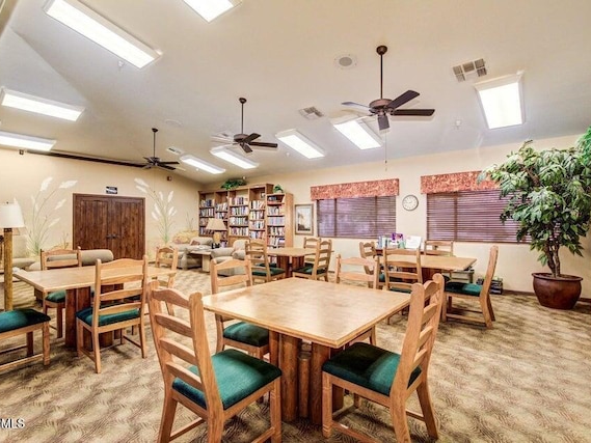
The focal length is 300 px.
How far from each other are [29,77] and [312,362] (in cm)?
522

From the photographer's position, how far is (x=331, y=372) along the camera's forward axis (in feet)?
5.29

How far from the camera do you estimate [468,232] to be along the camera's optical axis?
18.1 ft

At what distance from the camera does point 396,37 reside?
2972 mm

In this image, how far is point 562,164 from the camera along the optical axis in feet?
12.9

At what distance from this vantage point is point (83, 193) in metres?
7.04

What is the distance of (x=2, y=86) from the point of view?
4137mm

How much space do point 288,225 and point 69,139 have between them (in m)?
5.07

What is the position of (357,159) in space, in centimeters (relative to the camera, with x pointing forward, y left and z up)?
(634, -128, 129)

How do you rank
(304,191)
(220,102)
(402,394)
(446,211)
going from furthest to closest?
(304,191), (446,211), (220,102), (402,394)

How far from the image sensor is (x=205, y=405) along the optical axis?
1333 millimetres

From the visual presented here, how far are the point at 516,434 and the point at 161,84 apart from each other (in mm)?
5080

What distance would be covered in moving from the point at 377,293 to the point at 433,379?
0.85 m

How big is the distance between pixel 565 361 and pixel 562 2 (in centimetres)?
298

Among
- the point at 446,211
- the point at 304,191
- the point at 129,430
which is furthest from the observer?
the point at 304,191

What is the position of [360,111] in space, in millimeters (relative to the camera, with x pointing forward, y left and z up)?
(3577, -761, 1290)

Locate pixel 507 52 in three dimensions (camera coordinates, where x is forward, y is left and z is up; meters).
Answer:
(3.05, -2.07, 1.66)

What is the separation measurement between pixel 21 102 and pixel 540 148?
26.4 feet

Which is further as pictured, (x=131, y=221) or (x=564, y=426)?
(x=131, y=221)

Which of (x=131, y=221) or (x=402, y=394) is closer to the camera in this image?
(x=402, y=394)

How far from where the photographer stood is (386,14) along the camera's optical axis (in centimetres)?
270

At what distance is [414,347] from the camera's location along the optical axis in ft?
4.45

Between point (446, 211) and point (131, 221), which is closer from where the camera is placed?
point (446, 211)
